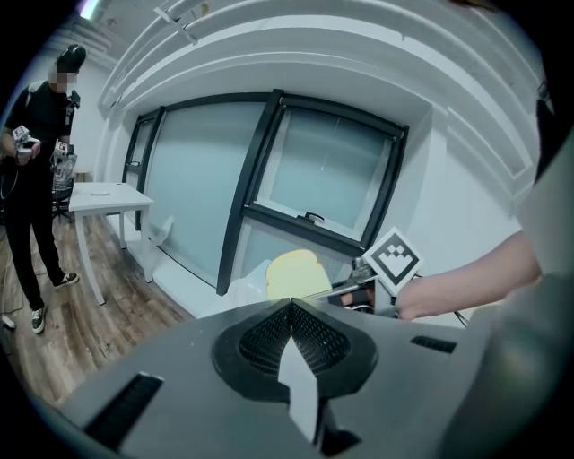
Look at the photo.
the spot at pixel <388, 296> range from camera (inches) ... 5.4
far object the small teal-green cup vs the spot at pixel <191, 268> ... Not visible.
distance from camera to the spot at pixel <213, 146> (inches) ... 37.7
